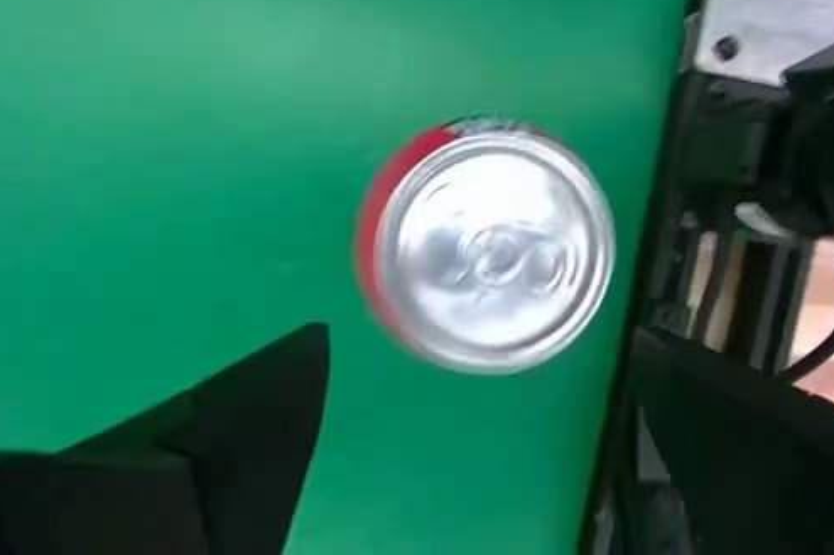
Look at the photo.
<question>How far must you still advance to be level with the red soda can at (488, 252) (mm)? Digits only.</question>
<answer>19</answer>
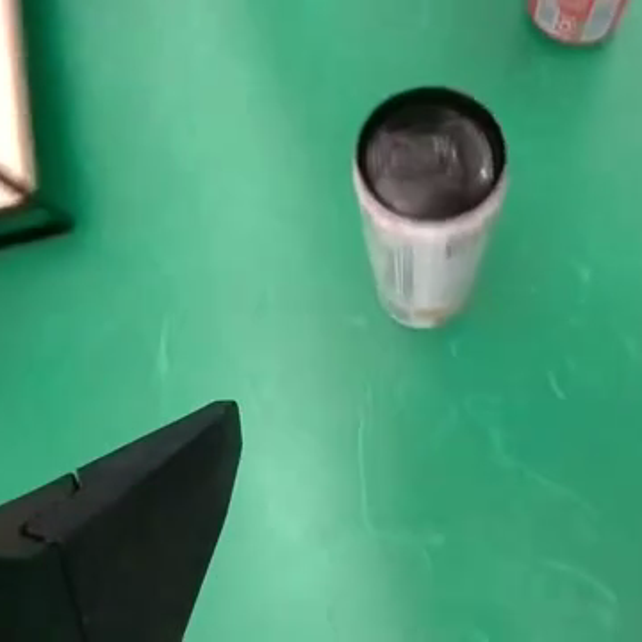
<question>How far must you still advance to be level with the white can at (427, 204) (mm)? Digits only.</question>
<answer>114</answer>
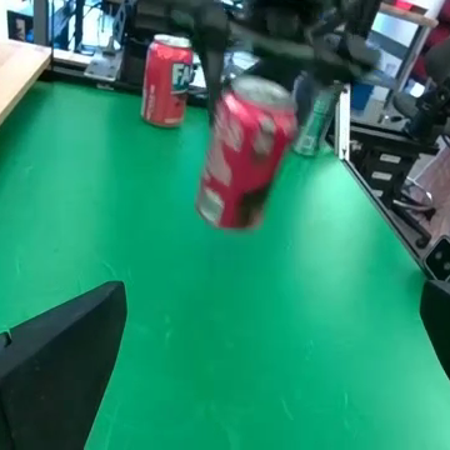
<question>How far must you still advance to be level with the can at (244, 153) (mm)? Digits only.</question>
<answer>234</answer>
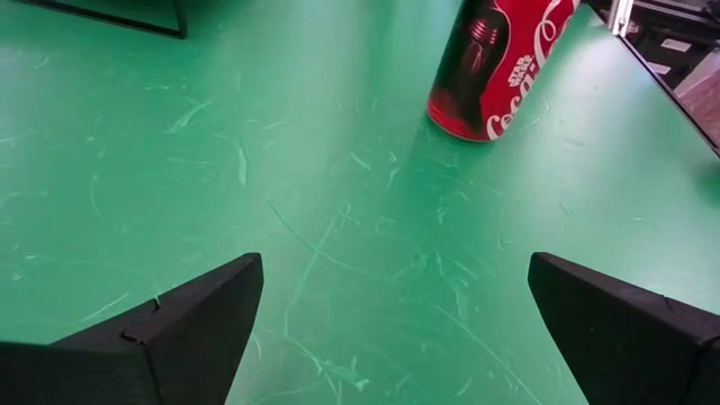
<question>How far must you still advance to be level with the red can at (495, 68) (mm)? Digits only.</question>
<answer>155</answer>
